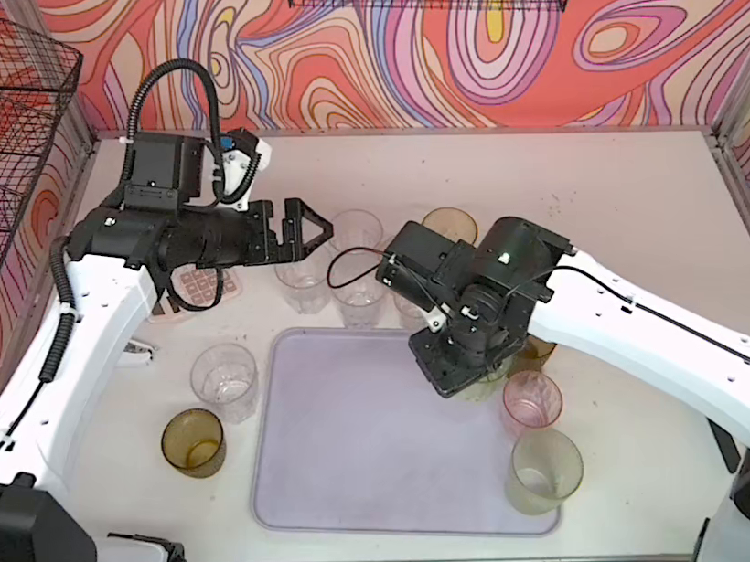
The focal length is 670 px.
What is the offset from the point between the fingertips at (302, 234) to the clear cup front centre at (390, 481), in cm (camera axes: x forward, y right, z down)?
5.6, 10.4, 31.3
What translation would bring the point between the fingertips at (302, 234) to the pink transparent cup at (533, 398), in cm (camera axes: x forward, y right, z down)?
10.6, 29.6, 22.4
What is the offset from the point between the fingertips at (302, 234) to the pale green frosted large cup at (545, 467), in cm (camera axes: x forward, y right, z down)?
5.2, 29.8, 29.4
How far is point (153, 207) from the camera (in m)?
0.605
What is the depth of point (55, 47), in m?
0.858
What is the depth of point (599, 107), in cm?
124.5
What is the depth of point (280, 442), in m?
0.872
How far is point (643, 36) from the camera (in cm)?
112.7
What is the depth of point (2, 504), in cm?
39.7
